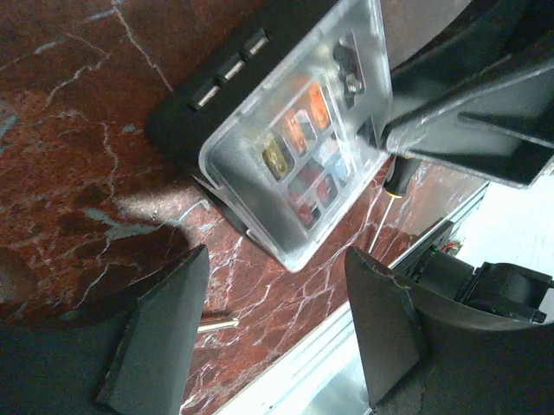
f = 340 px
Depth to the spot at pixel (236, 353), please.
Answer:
223 millimeters
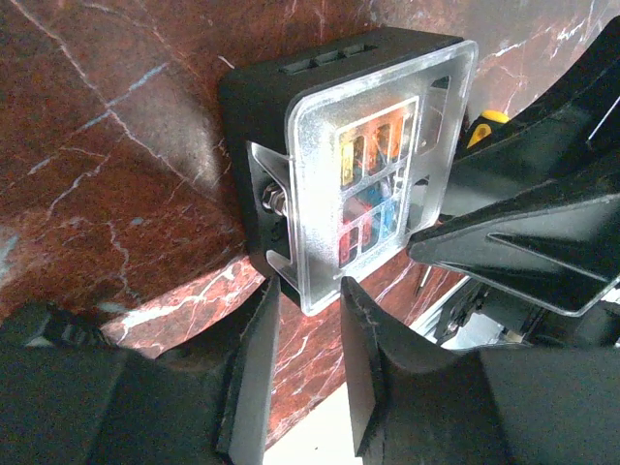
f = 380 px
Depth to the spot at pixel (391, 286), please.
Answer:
280 millimeters
